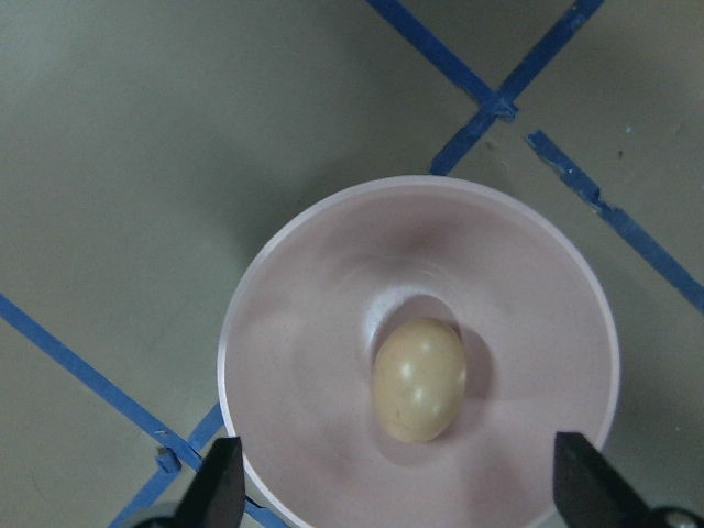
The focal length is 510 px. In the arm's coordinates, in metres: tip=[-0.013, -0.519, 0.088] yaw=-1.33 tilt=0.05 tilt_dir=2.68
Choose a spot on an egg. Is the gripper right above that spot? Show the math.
Egg: at (419, 373)
Spot straight below the gripper: (388, 376)
Gap right in the picture ~ 0.014 m
Gap up in the picture ~ 0.002 m
Picture right, in the arm's axes = (cos(yaw), sin(yaw)) = (cos(-1.33), sin(-1.33)) = (0.238, -0.971)
Picture up, in the arm's axes = (-sin(yaw), cos(yaw)) = (0.971, 0.238)
Move = gap right * picture right + gap up * picture up = 0.014 * (0.238, -0.971) + 0.002 * (0.971, 0.238) = (0.005, -0.013) m
Target = tip + move = (-0.013, -0.519) + (0.005, -0.013) = (-0.008, -0.532) m
Length of the move = sqrt(0.005**2 + (-0.013)**2) = 0.014 m
Lined up (within 0.02 m)? 0.014 < 0.02, so yes
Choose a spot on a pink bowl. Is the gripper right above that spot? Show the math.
Pink bowl: at (392, 250)
Spot straight below the gripper: (388, 376)
Gap right in the picture ~ 0.003 m
Gap up in the picture ~ 0.053 m
Picture right, in the arm's axes = (cos(yaw), sin(yaw)) = (cos(-1.33), sin(-1.33)) = (0.238, -0.971)
Picture up, in the arm's axes = (-sin(yaw), cos(yaw)) = (0.971, 0.238)
Move = gap right * picture right + gap up * picture up = 0.003 * (0.238, -0.971) + 0.053 * (0.971, 0.238) = (0.052, 0.010) m
Target = tip + move = (-0.013, -0.519) + (0.052, 0.010) = (0.039, -0.509) m
Length of the move = sqrt(0.052**2 + 0.010**2) = 0.053 m
Lined up (within 0.02 m)? 0.053 >= 0.02, so no
